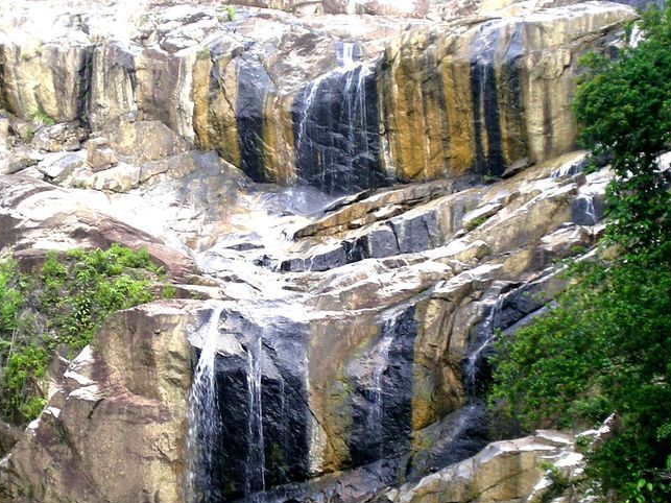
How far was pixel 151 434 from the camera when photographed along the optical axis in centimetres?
2448

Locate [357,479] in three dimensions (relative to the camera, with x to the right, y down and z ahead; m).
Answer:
(0.48, 5.05, 24.27)

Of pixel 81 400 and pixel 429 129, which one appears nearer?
pixel 81 400

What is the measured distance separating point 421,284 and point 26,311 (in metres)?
9.90

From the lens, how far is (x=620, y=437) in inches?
667

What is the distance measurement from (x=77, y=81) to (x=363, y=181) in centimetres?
1110

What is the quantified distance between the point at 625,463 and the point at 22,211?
749 inches

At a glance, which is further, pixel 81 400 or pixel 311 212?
pixel 311 212

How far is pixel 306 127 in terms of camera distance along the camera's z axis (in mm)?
35301

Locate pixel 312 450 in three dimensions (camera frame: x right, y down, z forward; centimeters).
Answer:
(-52, 451, 2478)

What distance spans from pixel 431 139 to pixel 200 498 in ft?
45.4

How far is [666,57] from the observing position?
15.9 metres

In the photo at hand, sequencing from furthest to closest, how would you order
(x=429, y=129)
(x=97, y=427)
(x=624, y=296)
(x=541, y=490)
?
(x=429, y=129) > (x=97, y=427) > (x=541, y=490) > (x=624, y=296)

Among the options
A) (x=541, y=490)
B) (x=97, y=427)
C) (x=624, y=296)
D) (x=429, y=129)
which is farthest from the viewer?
(x=429, y=129)

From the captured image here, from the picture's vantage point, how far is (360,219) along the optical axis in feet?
103

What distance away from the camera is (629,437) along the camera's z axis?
55.0 feet

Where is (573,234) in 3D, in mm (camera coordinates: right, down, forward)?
(5392, -372, 25811)

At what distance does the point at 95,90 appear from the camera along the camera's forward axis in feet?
124

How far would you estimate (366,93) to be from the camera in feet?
113

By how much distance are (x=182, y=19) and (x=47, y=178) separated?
9.11m

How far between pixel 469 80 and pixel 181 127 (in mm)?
10029

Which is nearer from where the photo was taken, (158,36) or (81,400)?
(81,400)

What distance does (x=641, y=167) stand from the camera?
636 inches
